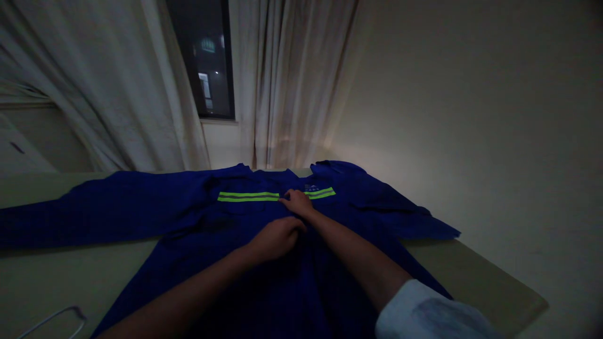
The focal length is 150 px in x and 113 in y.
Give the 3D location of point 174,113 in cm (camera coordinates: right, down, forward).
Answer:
(-82.4, -45.5, 97.9)

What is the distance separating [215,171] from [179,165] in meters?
0.909

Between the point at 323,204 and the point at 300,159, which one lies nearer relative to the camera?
the point at 323,204

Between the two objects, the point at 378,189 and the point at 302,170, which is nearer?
the point at 378,189

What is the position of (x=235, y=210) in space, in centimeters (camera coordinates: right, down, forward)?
(-19.4, 19.2, 46.2)

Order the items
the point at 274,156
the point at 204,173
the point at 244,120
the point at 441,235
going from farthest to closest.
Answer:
the point at 274,156 → the point at 244,120 → the point at 204,173 → the point at 441,235

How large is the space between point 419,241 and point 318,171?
18.29 inches

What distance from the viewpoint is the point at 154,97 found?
88.8 centimetres

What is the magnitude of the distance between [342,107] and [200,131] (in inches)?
51.11

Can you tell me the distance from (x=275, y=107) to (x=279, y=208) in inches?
41.55

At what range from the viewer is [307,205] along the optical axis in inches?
17.86

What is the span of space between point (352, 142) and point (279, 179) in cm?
115.6

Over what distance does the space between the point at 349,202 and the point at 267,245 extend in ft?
1.236

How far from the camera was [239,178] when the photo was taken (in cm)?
59.9

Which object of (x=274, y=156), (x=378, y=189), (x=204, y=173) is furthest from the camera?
(x=274, y=156)

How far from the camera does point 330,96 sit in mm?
1327

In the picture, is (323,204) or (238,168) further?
(238,168)

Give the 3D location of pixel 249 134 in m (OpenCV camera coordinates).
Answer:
(-0.443, -0.367, 1.344)

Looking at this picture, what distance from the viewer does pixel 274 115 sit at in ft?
4.036

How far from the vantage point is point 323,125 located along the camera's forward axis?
4.881ft

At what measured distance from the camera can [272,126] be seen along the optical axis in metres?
1.277

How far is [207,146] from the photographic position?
4.491 feet

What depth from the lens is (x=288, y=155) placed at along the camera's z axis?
1.617 metres
